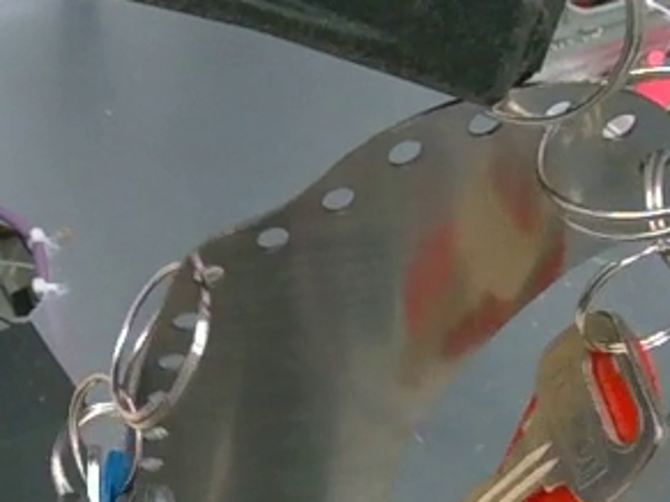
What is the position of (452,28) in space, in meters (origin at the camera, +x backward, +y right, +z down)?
(-0.107, 0.011, -0.023)

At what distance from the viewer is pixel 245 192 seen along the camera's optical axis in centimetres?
60.1

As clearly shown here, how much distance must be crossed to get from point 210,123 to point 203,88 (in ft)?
0.124

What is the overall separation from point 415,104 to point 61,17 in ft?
0.853

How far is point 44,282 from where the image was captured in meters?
0.510

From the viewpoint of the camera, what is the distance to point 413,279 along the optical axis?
13.7cm

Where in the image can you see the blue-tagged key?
(109, 473)

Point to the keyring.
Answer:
[196,348]

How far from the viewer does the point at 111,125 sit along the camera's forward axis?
626mm

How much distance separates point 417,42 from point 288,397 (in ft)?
0.181

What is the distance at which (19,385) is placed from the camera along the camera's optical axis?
1.500ft

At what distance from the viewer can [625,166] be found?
0.131 metres

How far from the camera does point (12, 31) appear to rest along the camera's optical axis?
687mm

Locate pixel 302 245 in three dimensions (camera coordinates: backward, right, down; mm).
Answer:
(-132, -5, -1)

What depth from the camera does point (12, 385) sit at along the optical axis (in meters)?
0.456
